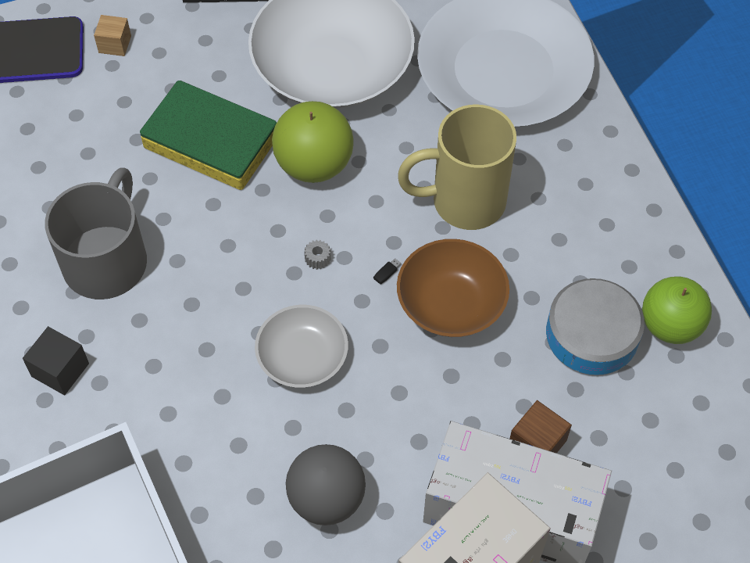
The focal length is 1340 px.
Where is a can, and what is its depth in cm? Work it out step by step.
Pixel: (594, 326)
Edges: (548, 315), (641, 338)
Span in pixels = √((641 − 548)² + (338 − 315)²) = 96 px
Actual span ≈ 8.4 cm
Depth = focal length × actual span / span in pixels = 1340 × 8.4 / 96 = 117.2 cm
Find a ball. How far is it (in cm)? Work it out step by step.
Pixel: (325, 484)
Edges: (297, 456), (353, 512)
Span in pixels = √((353 − 297)² + (512 − 456)²) = 79 px
Actual span ≈ 6.5 cm
Depth = focal length × actual span / span in pixels = 1340 × 6.5 / 79 = 110.3 cm
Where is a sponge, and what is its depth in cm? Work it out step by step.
Pixel: (208, 134)
Edges: (155, 110), (263, 158)
Span in pixels = √((263 − 155)² + (158 − 110)²) = 118 px
Actual span ≈ 11.9 cm
Depth = focal length × actual span / span in pixels = 1340 × 11.9 / 118 = 135.1 cm
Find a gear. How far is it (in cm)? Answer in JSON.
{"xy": [315, 250], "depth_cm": 126.6}
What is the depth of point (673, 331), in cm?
118.7
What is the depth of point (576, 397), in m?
1.197
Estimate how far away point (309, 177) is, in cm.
127.7
